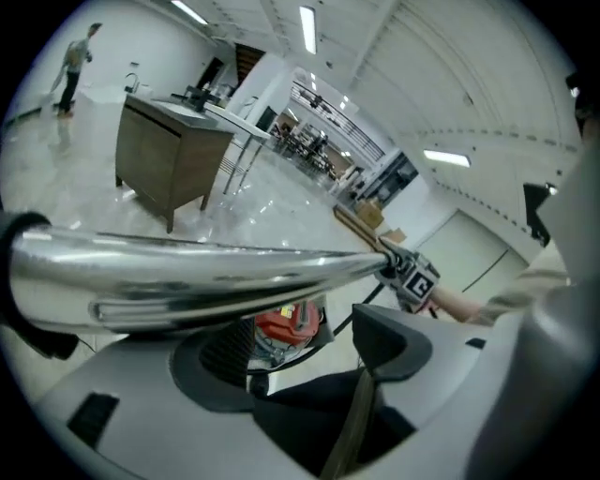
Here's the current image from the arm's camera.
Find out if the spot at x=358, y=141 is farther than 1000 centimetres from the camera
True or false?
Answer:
False
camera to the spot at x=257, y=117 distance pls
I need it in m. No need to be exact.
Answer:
Approx. 2.86 metres
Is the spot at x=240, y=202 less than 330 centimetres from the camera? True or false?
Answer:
True
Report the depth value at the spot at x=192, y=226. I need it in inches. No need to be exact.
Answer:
Approx. 38 inches
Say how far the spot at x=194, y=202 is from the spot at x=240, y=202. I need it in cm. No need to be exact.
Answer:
Approx. 53 centimetres
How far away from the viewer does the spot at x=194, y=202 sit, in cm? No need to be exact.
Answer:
Approx. 112 centimetres
